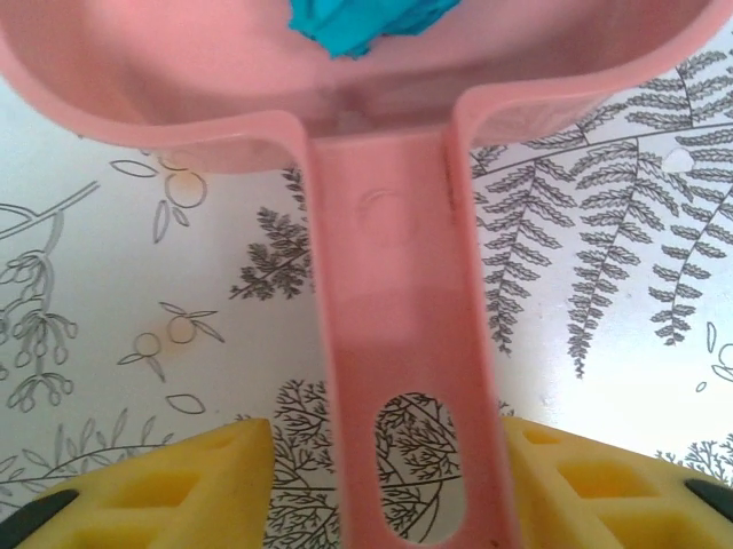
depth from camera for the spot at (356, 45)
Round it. 9 centimeters
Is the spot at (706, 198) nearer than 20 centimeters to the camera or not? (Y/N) Y
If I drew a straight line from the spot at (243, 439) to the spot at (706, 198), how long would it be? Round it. 11 centimeters
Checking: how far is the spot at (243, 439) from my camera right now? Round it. 8 centimeters
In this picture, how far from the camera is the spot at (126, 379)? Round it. 11 centimeters
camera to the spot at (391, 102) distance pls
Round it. 10 centimeters
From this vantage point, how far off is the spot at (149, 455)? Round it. 8 centimeters
